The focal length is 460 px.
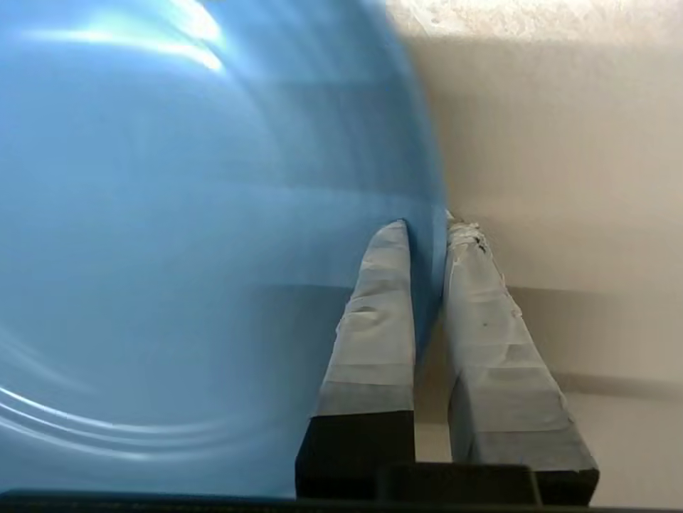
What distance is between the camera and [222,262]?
175 mm

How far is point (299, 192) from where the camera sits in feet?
0.550

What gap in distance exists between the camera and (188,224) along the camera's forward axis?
0.177m

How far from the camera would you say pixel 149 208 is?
17.5 cm

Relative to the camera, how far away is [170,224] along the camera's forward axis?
6.94 inches

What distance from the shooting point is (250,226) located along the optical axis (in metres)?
0.175

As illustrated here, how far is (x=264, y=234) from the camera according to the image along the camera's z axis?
174 millimetres

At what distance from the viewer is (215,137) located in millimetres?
172

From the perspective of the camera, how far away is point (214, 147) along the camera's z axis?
0.173 meters
